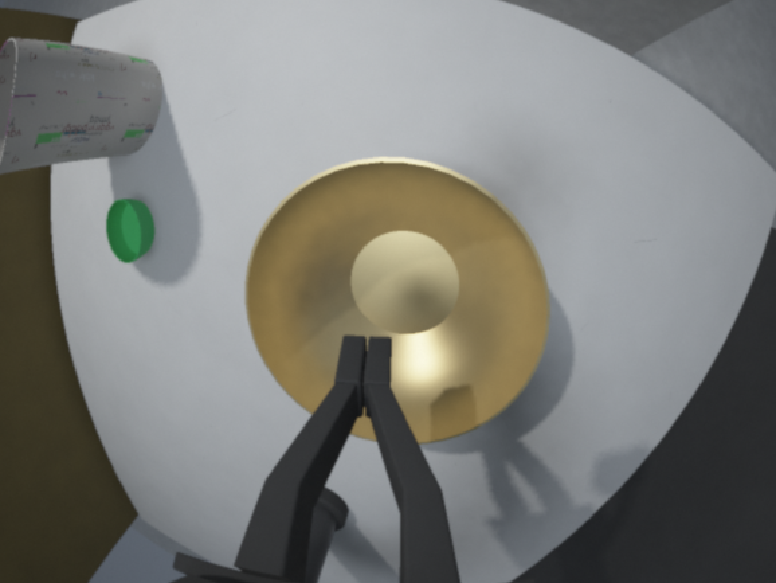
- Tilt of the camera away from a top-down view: 22 deg
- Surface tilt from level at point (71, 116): 90 deg
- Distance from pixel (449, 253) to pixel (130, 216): 30 cm
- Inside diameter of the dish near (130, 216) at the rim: 6 cm
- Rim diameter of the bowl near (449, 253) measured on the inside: 16 cm
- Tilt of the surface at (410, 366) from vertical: 49 deg
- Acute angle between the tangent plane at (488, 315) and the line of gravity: 49 deg
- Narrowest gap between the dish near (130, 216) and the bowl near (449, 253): 16 cm
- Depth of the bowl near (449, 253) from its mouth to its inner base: 7 cm
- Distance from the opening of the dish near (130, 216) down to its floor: 2 cm
